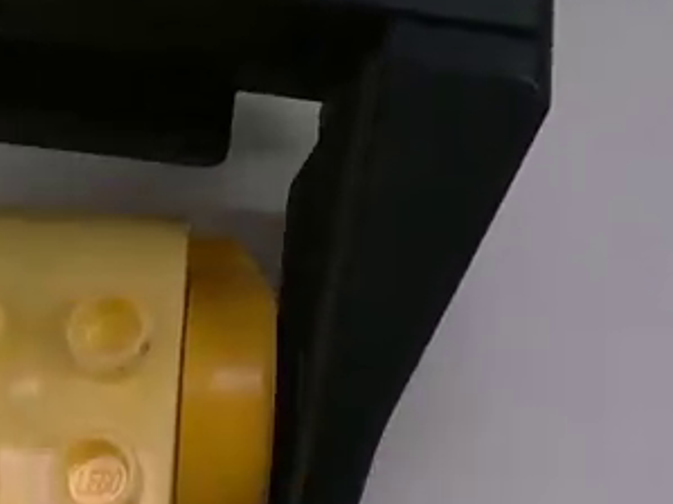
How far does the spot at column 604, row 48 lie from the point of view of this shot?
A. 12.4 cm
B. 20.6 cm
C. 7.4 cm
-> B. 20.6 cm
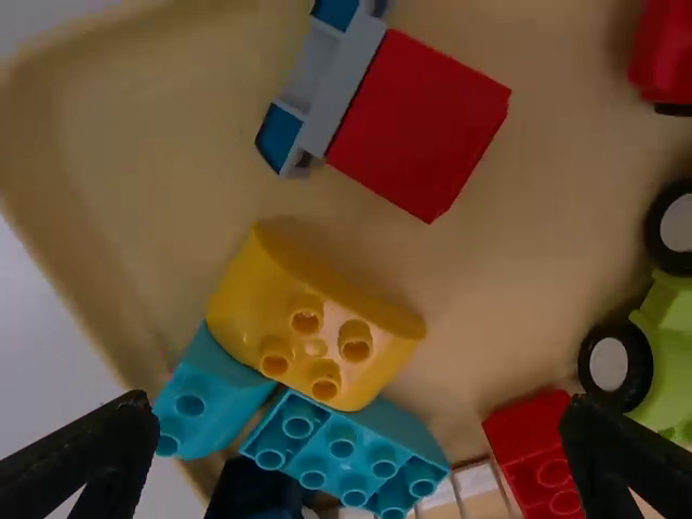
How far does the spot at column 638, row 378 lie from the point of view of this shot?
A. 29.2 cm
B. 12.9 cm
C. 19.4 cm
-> B. 12.9 cm
